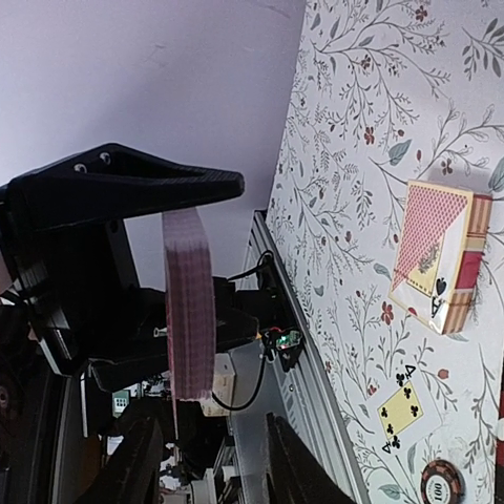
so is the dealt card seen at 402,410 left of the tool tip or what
No

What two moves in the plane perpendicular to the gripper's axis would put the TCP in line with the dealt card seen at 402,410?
Right: 15.9 cm, then down: 13.2 cm

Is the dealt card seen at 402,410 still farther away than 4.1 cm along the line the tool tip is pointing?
Yes

